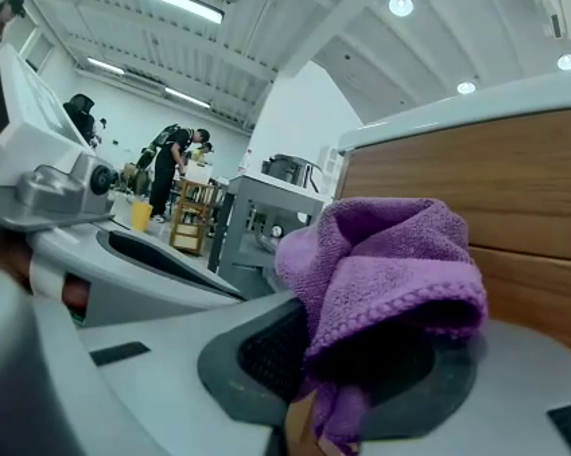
Give me the depth of pixel column 484, row 195. Give it in centimeters. Tell me briefly.
Answer:
Pixel column 484, row 195 sits about 7.0 cm away.
Give me the depth of pixel column 302, row 15. Give it in centimeters. Tell me briefly.
Answer:
Pixel column 302, row 15 sits about 169.7 cm away.
Give me the depth of pixel column 181, row 280. Give it in centimeters. Tell me briefly.
Answer:
Pixel column 181, row 280 sits about 10.1 cm away.
Give me the depth of pixel column 271, row 123. Give it in centimeters. Tell me briefly.
Answer:
Pixel column 271, row 123 sits about 299.6 cm away.
Give me the depth of pixel column 507, row 131. Give it in centimeters. Tell me briefly.
Answer:
Pixel column 507, row 131 sits about 5.6 cm away.
Give me the depth of pixel column 484, row 180. Give it in centimeters. Tell me briefly.
Answer:
Pixel column 484, row 180 sits about 7.0 cm away.
Estimate the distance from the camera to pixel column 431, row 174. Give it in centimeters. Tell me briefly.
Answer:
Somewhere near 10.1 cm.
